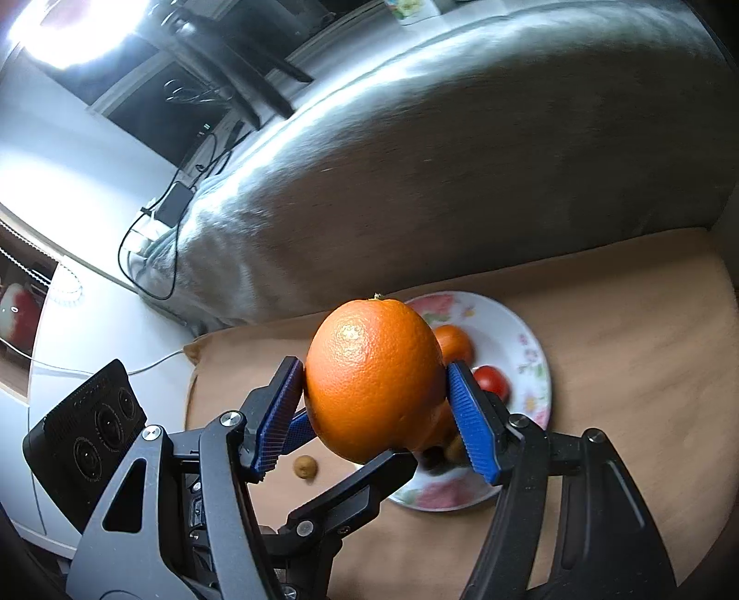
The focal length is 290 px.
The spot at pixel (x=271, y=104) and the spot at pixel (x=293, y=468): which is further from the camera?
the spot at pixel (x=293, y=468)

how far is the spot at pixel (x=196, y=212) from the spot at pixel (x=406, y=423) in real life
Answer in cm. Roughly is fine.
25 centimeters

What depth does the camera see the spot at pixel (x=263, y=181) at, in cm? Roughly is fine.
17 centimeters

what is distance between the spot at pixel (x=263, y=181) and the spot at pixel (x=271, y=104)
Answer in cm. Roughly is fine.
10 centimeters

